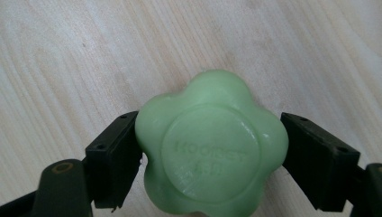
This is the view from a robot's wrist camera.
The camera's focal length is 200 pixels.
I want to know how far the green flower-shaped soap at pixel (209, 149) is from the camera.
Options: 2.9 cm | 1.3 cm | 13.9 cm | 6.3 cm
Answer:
6.3 cm
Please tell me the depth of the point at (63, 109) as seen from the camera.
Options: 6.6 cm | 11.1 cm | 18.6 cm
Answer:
11.1 cm
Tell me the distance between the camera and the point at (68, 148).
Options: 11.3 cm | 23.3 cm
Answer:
11.3 cm
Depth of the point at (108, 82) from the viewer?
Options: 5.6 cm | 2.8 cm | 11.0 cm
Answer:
11.0 cm
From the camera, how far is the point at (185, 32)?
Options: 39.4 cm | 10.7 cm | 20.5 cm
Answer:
10.7 cm
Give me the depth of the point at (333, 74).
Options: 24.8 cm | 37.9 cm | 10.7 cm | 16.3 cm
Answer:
10.7 cm
